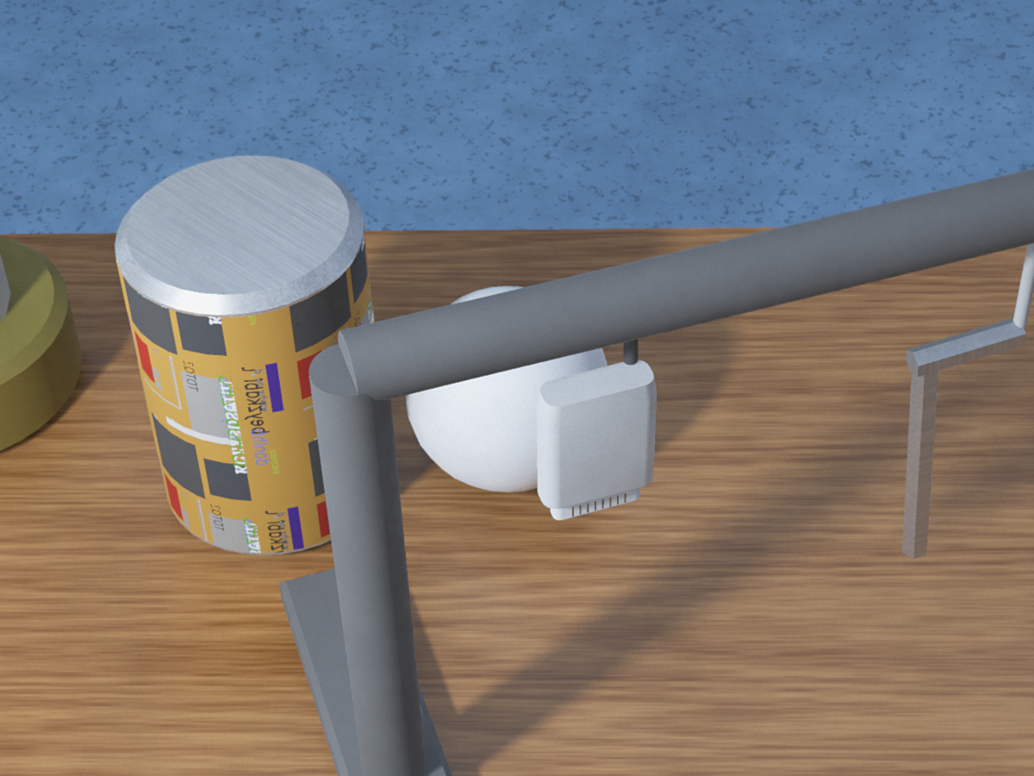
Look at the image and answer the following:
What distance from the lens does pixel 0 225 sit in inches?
73.44

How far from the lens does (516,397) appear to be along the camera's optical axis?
61.7 centimetres

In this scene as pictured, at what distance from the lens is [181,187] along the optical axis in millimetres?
608

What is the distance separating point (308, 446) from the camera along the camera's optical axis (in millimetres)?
612

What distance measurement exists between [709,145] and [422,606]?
1.35 m

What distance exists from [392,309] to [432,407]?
0.11 meters

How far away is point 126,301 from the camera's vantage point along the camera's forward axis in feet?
1.96

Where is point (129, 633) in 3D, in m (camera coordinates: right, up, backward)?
(-0.121, -0.076, -0.623)

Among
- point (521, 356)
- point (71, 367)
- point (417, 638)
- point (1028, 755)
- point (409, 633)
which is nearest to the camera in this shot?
point (521, 356)

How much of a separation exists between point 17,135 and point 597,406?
1.59m

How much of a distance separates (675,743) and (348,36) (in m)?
1.58

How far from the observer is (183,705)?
602 mm

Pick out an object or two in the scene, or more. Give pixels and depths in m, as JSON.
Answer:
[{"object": "plug", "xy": [595, 438], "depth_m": 0.492}, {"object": "hex key", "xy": [924, 414], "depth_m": 0.537}]

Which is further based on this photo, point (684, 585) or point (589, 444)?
point (684, 585)

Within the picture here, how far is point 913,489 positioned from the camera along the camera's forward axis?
0.56 m

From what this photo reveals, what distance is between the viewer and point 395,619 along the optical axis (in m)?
0.52

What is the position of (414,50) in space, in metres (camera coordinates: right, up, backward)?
(-0.106, 0.347, -2.058)

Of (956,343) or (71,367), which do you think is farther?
(71,367)
